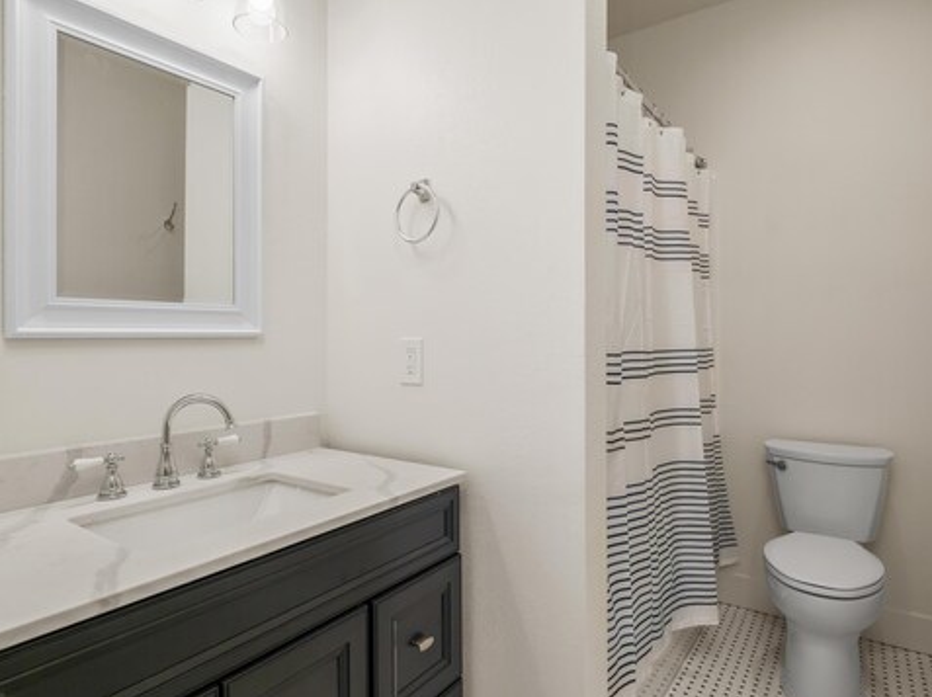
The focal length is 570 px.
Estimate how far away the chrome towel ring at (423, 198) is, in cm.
146.1
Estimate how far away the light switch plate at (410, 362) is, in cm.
150.1
